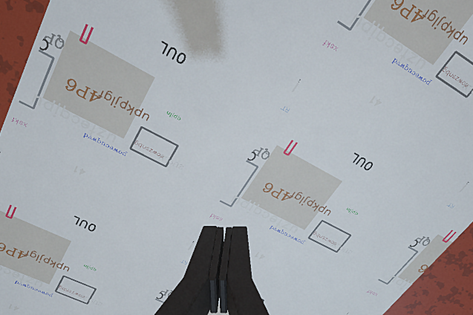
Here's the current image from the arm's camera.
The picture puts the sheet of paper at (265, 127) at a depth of six inches.
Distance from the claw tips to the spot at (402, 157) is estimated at four inches.
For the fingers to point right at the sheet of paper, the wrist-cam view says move up.
